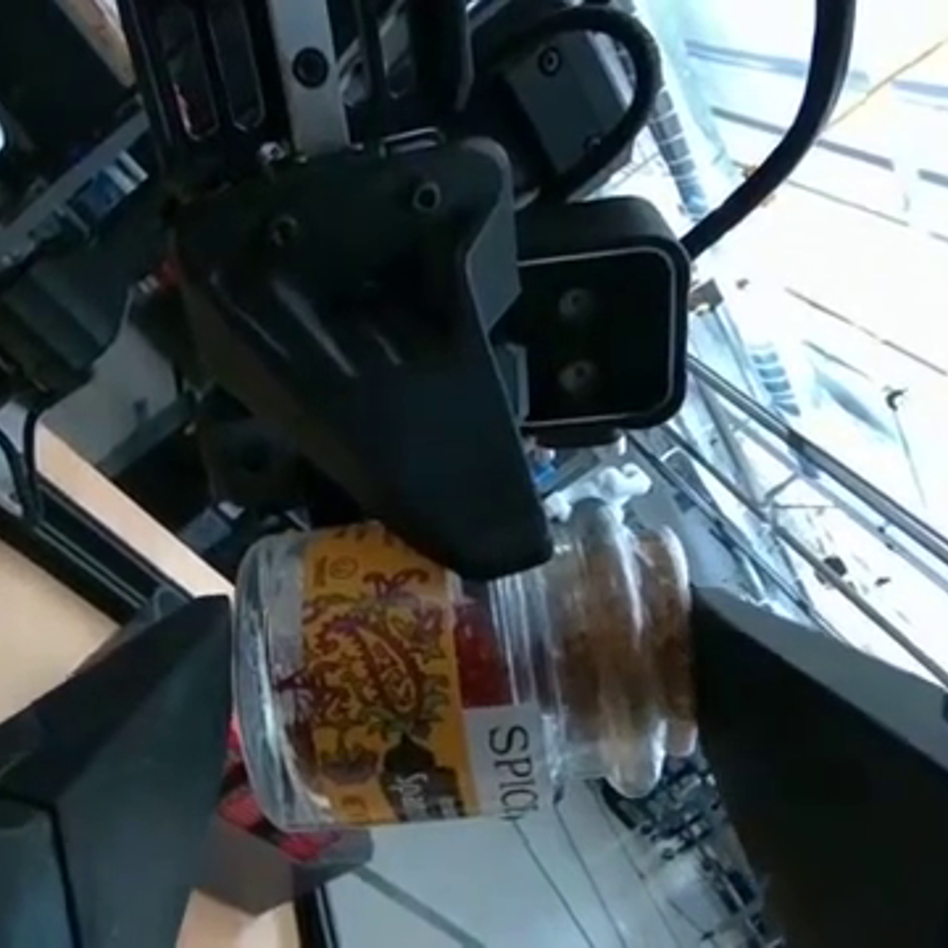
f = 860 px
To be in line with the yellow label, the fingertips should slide 9mm left.
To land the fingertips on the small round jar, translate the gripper 1mm left, 3mm down and 11mm back.
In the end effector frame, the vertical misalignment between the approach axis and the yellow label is 7mm down.
